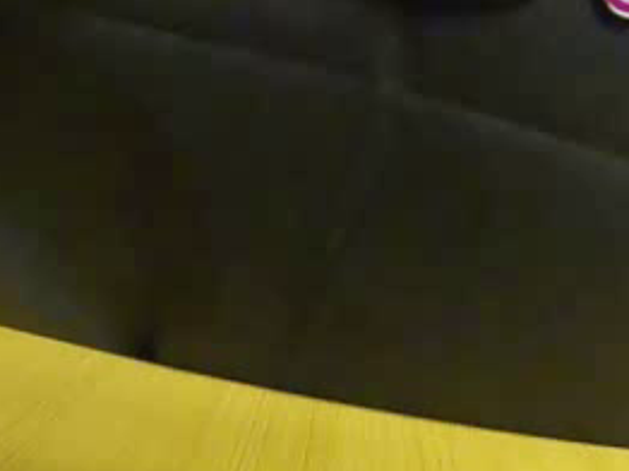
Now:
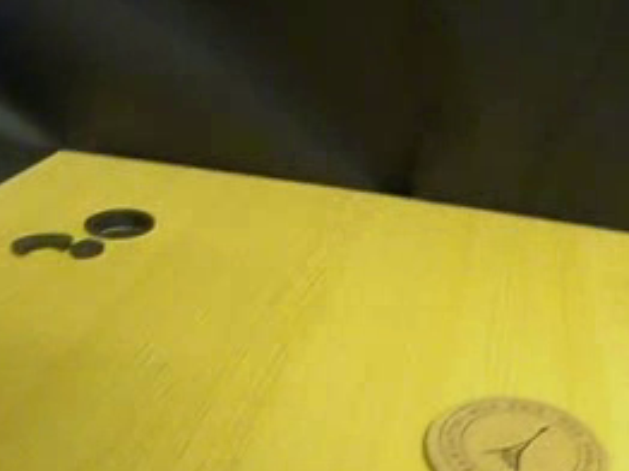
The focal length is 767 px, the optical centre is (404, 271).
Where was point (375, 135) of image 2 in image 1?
[99, 285]
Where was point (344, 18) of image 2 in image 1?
[69, 148]
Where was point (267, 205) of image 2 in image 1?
out of view
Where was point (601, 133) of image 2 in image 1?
[351, 297]
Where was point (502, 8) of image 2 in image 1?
[243, 148]
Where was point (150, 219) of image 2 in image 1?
out of view
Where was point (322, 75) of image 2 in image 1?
[44, 212]
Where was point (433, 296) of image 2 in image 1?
out of view
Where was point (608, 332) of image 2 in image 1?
out of view
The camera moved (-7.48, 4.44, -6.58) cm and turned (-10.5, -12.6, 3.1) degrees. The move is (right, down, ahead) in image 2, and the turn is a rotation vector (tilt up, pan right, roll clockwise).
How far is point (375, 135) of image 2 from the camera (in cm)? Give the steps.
In image 1: (99, 285)
Lens distortion: too large to triangulate
Depth ~ 59.0 cm
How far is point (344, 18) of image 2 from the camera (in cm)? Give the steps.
In image 1: (69, 148)
Lens distortion: too large to triangulate
Depth ~ 52.7 cm
